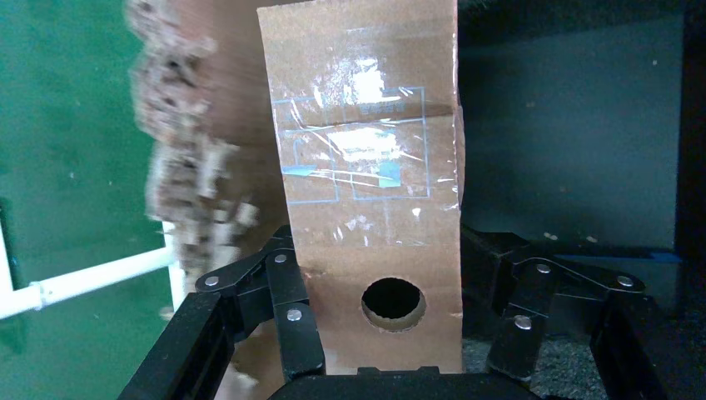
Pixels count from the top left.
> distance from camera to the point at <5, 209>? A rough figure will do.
48 cm
